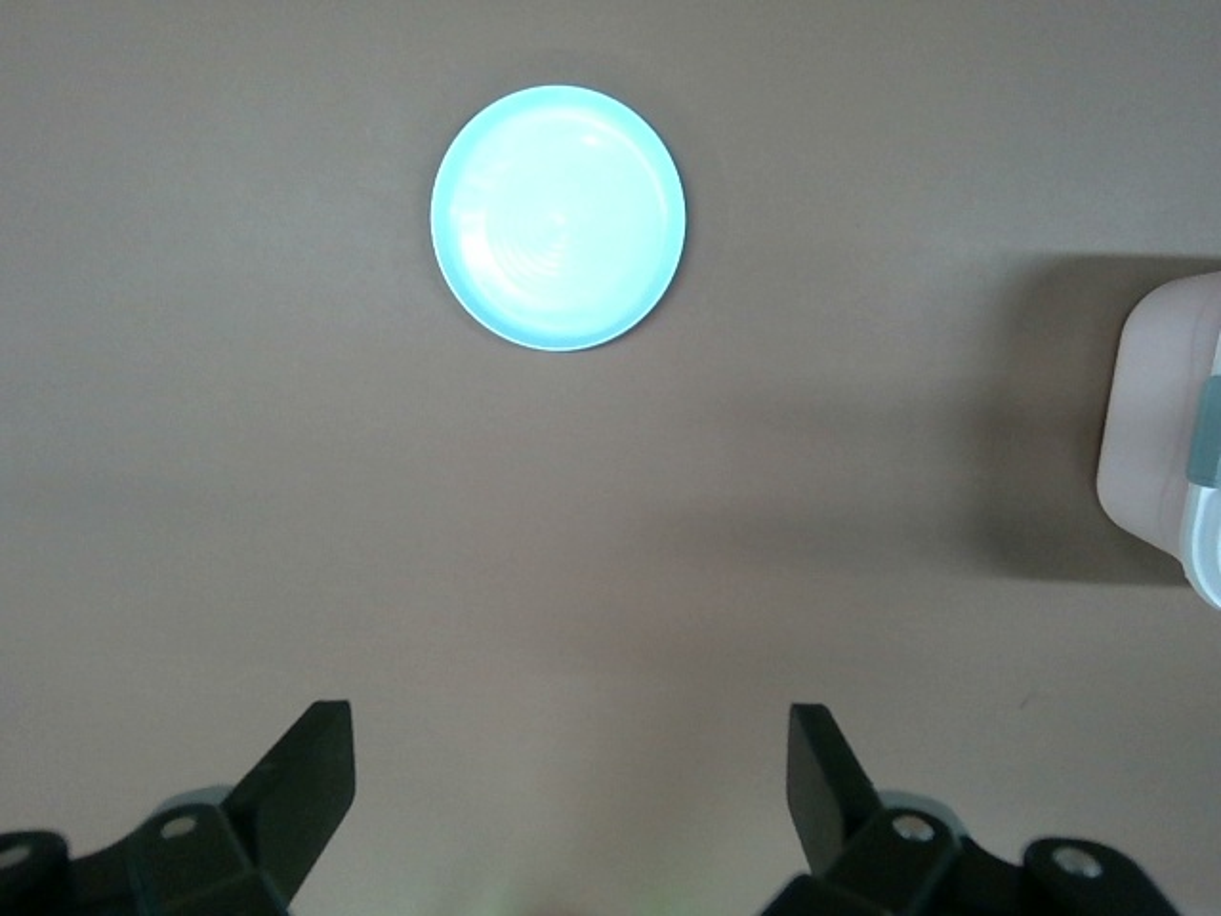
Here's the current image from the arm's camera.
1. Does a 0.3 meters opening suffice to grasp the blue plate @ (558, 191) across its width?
yes
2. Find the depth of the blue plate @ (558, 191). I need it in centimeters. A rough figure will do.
approx. 55 centimeters
